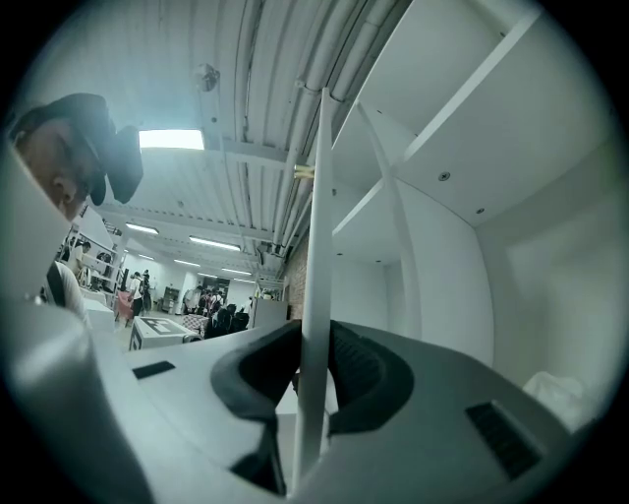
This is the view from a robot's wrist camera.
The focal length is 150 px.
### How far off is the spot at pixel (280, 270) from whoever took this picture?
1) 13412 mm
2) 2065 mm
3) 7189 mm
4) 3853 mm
4

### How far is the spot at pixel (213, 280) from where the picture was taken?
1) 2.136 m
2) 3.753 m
2

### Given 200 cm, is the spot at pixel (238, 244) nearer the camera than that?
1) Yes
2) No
2

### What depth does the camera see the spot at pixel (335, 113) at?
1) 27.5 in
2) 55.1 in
1

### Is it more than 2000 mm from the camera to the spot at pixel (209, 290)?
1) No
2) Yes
2

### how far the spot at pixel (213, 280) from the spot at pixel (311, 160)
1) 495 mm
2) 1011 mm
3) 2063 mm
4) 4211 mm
4

